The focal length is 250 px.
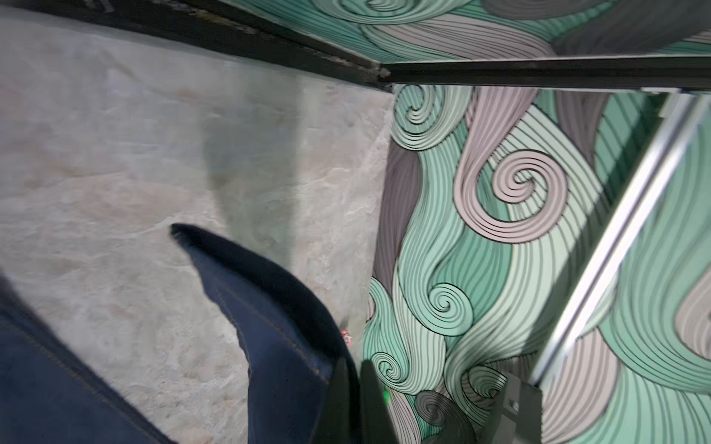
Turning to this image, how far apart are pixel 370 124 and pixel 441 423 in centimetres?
75.3

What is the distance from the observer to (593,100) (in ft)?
1.160

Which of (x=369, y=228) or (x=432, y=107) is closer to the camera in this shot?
(x=432, y=107)

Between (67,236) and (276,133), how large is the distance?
0.197m

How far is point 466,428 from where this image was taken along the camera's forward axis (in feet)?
2.108

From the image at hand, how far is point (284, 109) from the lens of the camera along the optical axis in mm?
293

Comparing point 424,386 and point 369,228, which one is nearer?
point 369,228

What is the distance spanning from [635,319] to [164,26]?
705 mm

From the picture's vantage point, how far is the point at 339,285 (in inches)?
20.71

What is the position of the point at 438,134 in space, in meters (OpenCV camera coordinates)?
(0.175, -0.173, 0.491)

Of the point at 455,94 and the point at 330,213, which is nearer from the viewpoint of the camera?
the point at 330,213

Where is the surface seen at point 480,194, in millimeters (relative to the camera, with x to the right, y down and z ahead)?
(250, -60, 478)

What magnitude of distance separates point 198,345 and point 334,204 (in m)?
0.263

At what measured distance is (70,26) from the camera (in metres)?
0.155

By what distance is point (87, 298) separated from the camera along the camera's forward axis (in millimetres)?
199

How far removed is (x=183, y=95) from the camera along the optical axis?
0.211 metres

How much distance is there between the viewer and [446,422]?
2.228 feet
